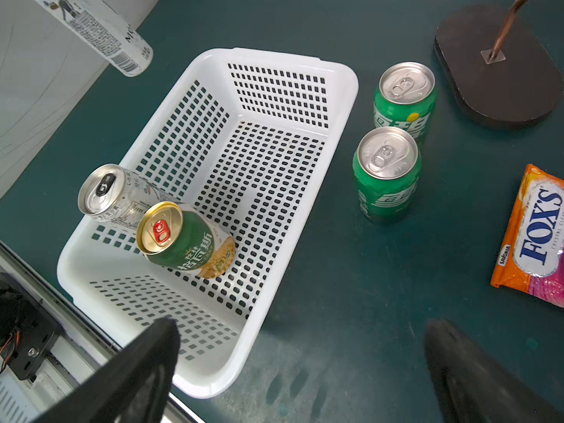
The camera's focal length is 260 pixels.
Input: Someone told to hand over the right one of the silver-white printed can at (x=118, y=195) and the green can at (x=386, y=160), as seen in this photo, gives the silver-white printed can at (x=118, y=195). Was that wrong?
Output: Yes.
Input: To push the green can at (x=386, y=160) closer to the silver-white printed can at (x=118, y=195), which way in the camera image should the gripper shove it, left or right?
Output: Left.
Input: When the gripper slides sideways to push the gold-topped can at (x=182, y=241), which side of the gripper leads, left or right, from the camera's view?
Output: Left.
